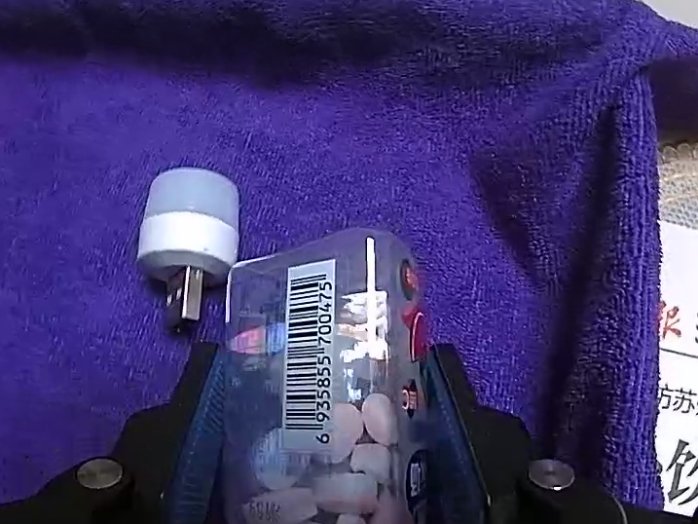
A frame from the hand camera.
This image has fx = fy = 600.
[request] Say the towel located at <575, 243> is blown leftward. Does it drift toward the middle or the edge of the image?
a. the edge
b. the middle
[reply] b. the middle
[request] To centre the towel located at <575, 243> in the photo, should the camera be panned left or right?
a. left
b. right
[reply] b. right
